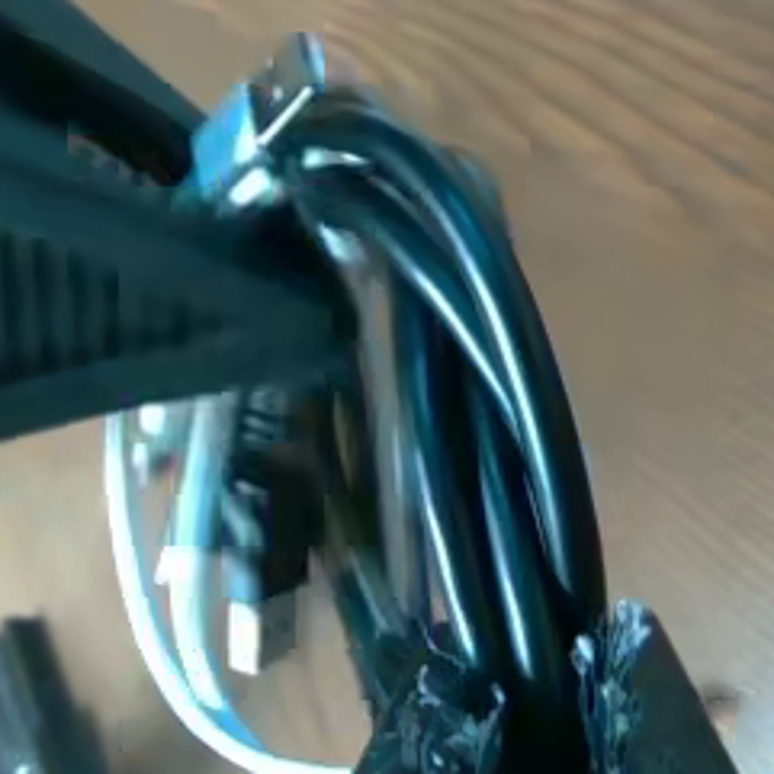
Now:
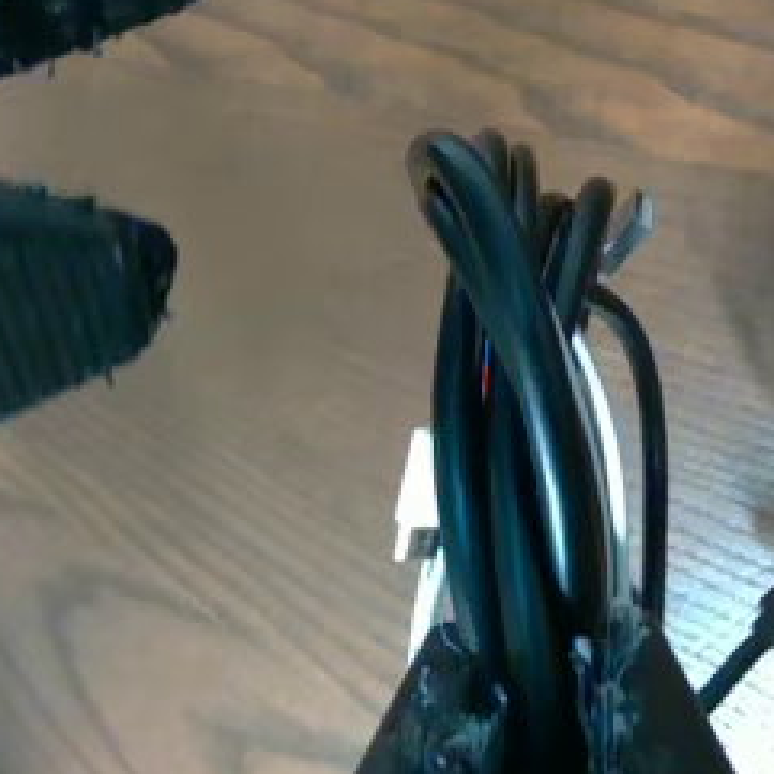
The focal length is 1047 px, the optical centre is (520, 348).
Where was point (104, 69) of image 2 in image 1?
[467, 140]
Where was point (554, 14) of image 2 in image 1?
out of view
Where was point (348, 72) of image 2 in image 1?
[690, 197]
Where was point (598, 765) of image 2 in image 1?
on the gripper
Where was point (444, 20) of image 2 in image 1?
out of view
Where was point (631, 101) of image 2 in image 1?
out of view
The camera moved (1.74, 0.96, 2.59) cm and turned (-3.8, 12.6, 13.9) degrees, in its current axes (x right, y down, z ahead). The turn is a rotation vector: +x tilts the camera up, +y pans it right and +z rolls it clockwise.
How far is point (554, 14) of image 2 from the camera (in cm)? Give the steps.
Match in image 1: out of view, so can't triangulate
Estimated depth ~ 28.8 cm
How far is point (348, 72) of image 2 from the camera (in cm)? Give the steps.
Match in image 1: (690, 197)
Lens distortion: small
Without the rotation = (690, 197) rotated by (3.8, -12.6, -13.9) degrees = (411, 118)
Disparity in x = 411 - 348 = 63 px
Pixels from centre = 411 - 520 = -109 px
Depth = (focal length * move right - pixels from centre * move ahead) / disparity = (1047 * 1.74 - (-109) * 2.59) / 63 = (1821.78 - (-282.31)) / 63 = 2104.09 / 63 = 33.4 cm
